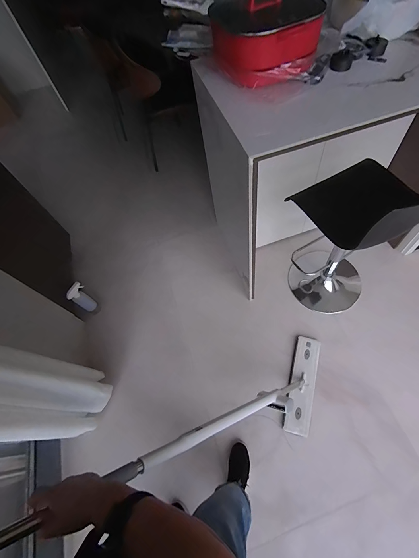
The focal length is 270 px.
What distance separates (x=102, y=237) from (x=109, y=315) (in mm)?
528

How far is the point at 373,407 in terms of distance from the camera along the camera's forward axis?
3.906 feet

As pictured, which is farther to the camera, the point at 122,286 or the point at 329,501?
the point at 122,286

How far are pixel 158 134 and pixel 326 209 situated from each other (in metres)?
1.42

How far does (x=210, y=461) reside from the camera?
1.12 m

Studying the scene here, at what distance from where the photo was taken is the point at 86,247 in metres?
1.73

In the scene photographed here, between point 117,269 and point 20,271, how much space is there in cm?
46.7

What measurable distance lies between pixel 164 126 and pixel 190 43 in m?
0.66

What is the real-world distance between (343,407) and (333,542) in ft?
1.59

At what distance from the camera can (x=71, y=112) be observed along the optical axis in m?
2.28

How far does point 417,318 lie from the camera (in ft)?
4.10

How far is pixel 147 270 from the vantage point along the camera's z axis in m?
1.61

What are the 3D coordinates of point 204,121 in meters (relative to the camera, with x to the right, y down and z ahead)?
(-0.021, -0.816, 1.367)

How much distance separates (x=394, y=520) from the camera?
1.01 m

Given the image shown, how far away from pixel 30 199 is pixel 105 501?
1193 millimetres

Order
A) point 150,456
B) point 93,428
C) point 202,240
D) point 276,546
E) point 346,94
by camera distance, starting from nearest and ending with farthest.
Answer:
1. point 150,456
2. point 346,94
3. point 276,546
4. point 93,428
5. point 202,240

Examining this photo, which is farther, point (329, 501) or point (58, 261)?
point (58, 261)

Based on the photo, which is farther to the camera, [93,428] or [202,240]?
[202,240]

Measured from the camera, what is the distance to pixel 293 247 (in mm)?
1518

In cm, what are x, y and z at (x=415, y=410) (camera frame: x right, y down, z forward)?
(92.1, 58.8, 114.3)

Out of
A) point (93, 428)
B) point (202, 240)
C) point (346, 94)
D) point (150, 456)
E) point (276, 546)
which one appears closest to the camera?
point (150, 456)

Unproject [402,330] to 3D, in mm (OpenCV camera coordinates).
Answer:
(955, 254, 1260)

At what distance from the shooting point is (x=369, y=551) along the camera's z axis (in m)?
0.99
